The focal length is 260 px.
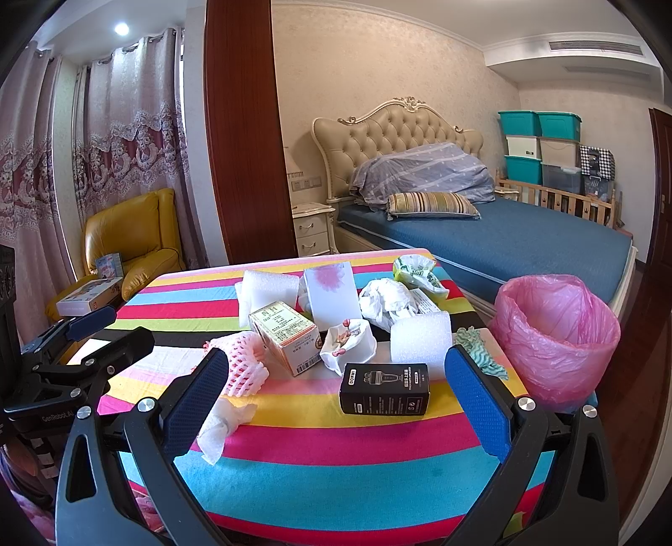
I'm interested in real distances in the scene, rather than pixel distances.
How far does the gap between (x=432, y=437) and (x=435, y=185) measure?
6.303 ft

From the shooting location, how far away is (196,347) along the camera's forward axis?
363 mm

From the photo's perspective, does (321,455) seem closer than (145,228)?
Yes

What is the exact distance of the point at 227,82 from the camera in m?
0.669

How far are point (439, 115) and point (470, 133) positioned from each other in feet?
1.710

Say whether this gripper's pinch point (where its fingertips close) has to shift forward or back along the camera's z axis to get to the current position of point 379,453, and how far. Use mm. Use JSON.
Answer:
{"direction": "forward", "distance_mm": 66}

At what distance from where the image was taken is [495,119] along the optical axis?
8.465 ft

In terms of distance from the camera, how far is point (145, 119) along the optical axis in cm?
127.7

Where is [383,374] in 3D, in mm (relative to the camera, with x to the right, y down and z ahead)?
(44, 93, 239)

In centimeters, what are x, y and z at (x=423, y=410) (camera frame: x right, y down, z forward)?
(8.4, 12.9, 22.1)

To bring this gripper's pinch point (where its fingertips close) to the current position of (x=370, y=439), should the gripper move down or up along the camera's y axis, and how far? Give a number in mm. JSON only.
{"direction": "down", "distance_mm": 117}

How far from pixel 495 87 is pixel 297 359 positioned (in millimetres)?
4233

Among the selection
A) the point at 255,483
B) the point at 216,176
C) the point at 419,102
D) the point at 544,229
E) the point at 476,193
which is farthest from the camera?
the point at 419,102

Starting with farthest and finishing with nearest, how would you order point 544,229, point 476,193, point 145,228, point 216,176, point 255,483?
point 476,193
point 145,228
point 544,229
point 216,176
point 255,483

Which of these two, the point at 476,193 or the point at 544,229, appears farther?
the point at 476,193

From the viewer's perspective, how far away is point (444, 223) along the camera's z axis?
1.324 metres

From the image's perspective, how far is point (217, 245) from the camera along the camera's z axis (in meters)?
1.622

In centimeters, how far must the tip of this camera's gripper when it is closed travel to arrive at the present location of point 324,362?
20.1

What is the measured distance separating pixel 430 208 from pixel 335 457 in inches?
56.50

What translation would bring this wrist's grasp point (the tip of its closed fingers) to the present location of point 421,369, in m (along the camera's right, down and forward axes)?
(0.082, 0.053, 0.107)

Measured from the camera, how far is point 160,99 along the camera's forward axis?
1256 mm

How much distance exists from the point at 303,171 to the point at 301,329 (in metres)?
2.012

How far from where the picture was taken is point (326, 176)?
2123mm

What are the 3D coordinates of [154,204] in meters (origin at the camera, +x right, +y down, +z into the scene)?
(-1.251, -0.506, 1.394)

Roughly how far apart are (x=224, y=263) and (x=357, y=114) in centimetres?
172.2

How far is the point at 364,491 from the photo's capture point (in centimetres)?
16.2

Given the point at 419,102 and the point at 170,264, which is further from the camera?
the point at 419,102
